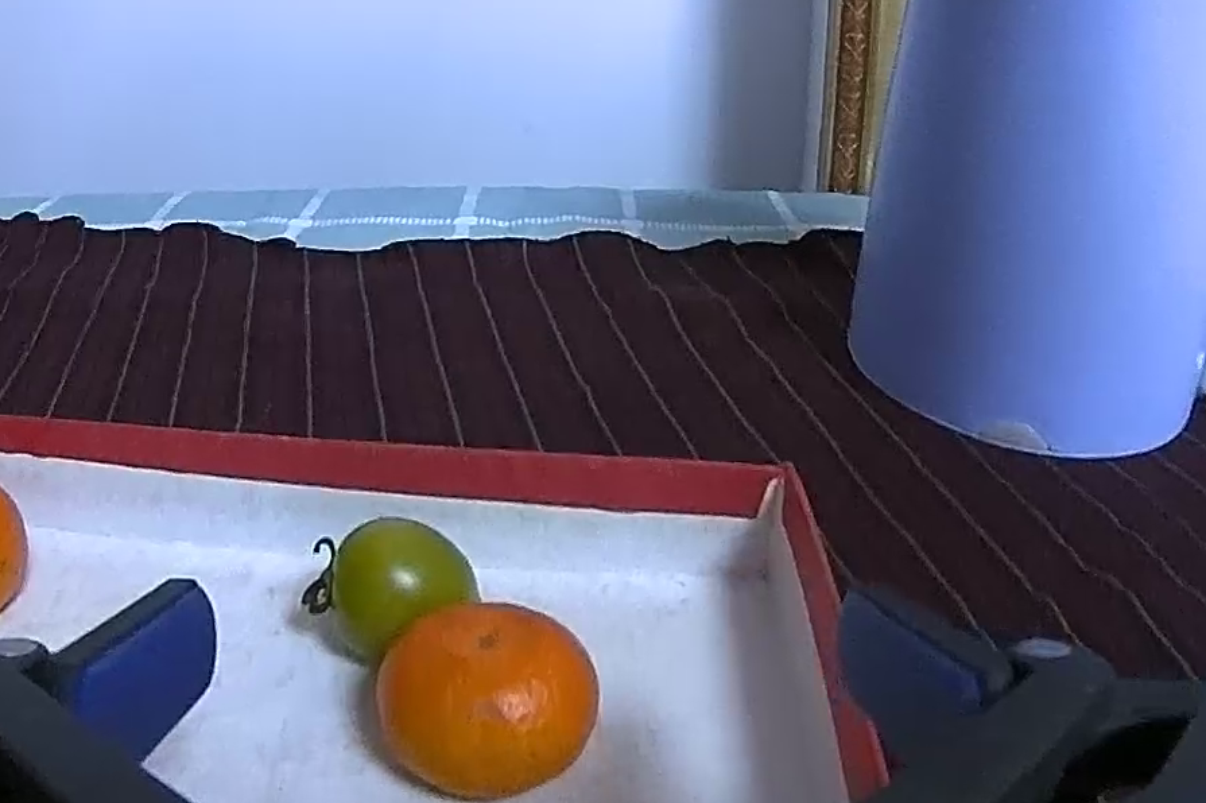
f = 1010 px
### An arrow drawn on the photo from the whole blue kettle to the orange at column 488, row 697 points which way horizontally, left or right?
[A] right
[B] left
[B] left

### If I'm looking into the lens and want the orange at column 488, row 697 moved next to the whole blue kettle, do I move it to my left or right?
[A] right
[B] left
[B] left

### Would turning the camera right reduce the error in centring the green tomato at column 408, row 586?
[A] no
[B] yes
[A] no

